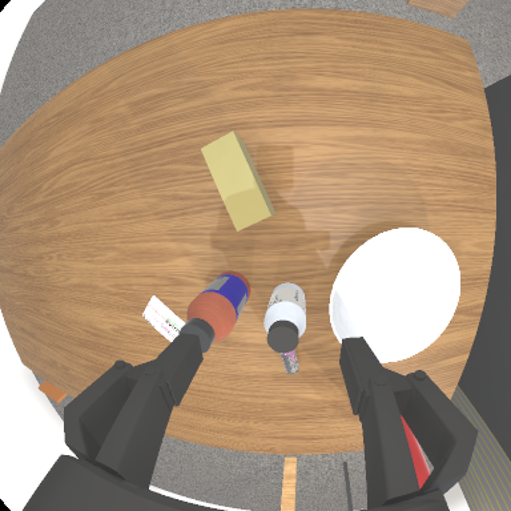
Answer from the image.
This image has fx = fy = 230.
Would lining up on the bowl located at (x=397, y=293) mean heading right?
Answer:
yes
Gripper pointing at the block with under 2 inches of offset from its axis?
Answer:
no
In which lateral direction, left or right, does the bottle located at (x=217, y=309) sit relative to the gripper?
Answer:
left
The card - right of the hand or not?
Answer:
no
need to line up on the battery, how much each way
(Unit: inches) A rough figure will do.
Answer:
right by 0 inches / down by 6 inches
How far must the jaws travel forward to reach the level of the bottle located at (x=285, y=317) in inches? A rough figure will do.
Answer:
5 inches
